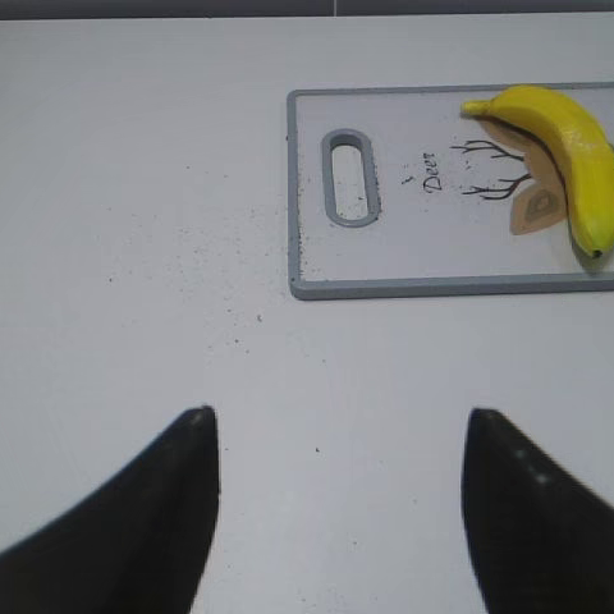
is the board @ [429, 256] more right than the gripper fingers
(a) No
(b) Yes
b

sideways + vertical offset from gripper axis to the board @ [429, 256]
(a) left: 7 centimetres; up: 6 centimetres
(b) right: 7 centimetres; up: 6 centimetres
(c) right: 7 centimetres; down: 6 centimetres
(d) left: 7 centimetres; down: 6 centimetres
c

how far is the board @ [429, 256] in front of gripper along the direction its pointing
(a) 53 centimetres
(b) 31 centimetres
b

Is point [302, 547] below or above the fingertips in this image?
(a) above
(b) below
b

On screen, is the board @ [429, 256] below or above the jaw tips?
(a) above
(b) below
a

